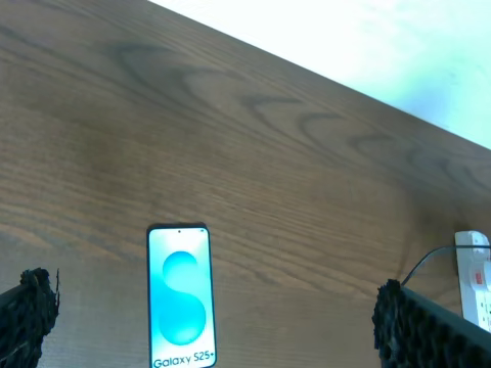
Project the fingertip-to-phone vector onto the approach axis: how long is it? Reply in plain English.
The remaining forward travel before the fingers are even with the phone is 226 mm.
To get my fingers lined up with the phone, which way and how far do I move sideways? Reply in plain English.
Measured left/right from the fingertips, the phone sits 41 mm left.
